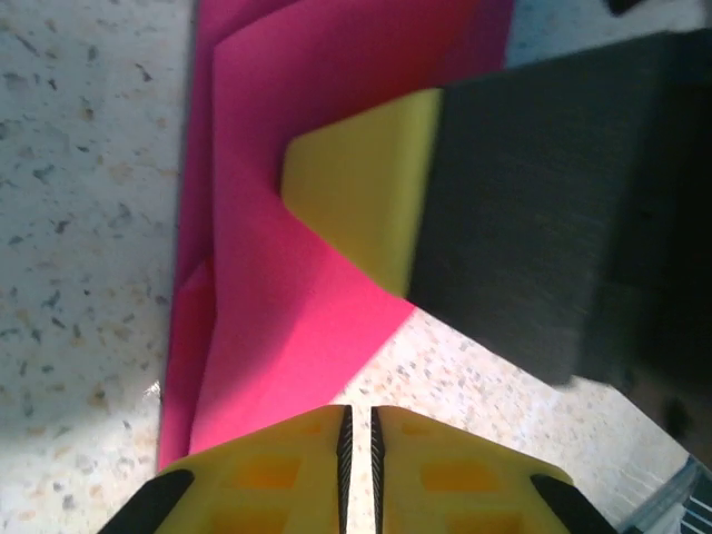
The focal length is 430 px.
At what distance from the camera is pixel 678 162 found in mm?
74

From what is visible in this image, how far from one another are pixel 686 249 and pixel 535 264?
0.102 feet

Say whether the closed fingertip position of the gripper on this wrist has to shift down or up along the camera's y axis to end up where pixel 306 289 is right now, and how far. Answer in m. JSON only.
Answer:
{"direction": "up", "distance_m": 0.028}

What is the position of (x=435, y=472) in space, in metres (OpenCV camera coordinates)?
(0.012, 0.032, 0.067)

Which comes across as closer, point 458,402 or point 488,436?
point 458,402

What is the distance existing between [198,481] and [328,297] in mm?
65

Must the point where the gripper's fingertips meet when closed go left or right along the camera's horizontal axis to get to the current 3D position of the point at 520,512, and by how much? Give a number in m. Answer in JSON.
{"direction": "right", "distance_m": 0.020}

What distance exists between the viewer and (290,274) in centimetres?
11.0

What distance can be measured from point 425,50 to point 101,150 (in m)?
0.09

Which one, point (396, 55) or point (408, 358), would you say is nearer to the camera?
point (396, 55)

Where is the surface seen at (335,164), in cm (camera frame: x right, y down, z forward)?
(-0.4, -2.0, 8.3)

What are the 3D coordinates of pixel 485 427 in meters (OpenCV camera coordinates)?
(0.059, 0.073, 0.196)

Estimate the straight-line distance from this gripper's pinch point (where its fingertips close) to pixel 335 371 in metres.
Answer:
0.04

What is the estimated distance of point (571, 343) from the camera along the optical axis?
7.2 centimetres

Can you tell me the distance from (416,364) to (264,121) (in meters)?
0.10

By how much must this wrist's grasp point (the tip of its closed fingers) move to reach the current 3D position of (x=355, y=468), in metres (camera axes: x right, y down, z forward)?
(-0.001, 0.036, 0.056)

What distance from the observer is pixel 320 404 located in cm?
13.0

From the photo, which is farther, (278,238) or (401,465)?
(278,238)

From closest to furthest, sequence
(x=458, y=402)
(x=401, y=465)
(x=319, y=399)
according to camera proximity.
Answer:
1. (x=401, y=465)
2. (x=319, y=399)
3. (x=458, y=402)

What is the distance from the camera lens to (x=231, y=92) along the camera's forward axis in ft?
0.29

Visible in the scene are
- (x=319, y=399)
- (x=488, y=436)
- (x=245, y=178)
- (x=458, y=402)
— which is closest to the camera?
(x=245, y=178)

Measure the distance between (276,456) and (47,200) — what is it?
61mm

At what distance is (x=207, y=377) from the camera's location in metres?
0.10

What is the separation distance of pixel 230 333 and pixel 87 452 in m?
0.04

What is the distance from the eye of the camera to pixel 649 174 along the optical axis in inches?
2.83

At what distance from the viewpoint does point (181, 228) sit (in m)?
0.09

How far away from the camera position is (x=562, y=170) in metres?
0.07
